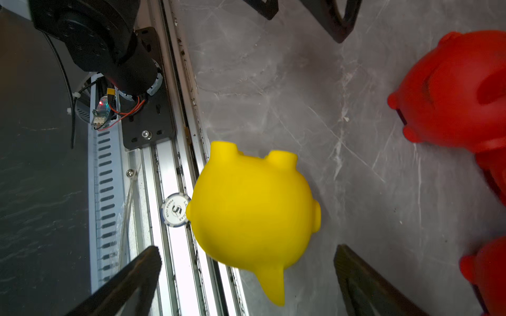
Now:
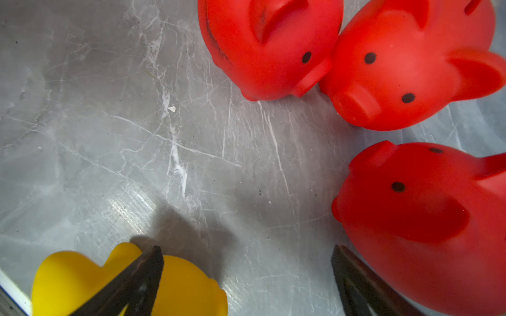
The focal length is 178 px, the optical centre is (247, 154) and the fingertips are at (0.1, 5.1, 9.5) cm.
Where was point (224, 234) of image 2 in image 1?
[355, 223]
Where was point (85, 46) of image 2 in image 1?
[305, 60]
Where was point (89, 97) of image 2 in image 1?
[297, 88]
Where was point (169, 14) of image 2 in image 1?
[364, 61]
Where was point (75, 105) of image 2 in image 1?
[287, 89]
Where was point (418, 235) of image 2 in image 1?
out of view
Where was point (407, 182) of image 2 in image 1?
out of view
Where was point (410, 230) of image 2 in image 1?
out of view
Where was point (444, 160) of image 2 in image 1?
out of view
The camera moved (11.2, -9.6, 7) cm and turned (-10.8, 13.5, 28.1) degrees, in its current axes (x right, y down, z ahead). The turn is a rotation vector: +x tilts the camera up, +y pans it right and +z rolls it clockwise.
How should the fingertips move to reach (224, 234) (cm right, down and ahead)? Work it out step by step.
Match in image 1: (355, 223)
Lens distortion: small
With the camera's turn undone = (355, 223) rotated by (10.8, -13.5, -28.1) degrees = (312, 142)
Parallax in y = 142 - 234 = -92 px
Pixels from centre = 142 - 154 = -12 px
Depth = (focal length · move down - pixels from centre · move ahead) / parallax = (178 · (-9.6) - (-12) · 7) / (-92) = (-1708.8 - (-84)) / (-92) = -1624.8 / (-92) = 17.7 cm
Right of the camera ≈ -2.3 cm
Down from the camera ≈ 7.5 cm
Offset = (right, down, depth) - fingertips = (-2.3, 7.5, 17.7) - (0.1, 5.1, 9.5) = (-2.4, 2.4, 8.2) cm
Would closing now pinch that exact spot? no
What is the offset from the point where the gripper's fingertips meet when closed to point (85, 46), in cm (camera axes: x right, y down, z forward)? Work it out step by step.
Match in image 1: (305, 60)
Lens distortion: small
With the camera's turn undone = (305, 60) rotated by (10.8, -13.5, -28.1) degrees = (203, 6)
Parallax in x = 203 - 85 = 118 px
Pixels from centre = 203 - 247 = -44 px
Depth = (focal length · move right - pixels from centre · move ahead) / parallax = (178 · 11.2 - (-44) · 7) / 118 = (1993.6 - (-308)) / 118 = 2301.6 / 118 = 19.5 cm
Right of the camera ≈ -17.9 cm
Down from the camera ≈ -11.1 cm
Offset = (right, down, depth) - fingertips = (-17.9, -11.1, 19.5) - (0.1, 5.1, 9.5) = (-18.0, -16.2, 10.0) cm
Would closing now pinch that exact spot? no
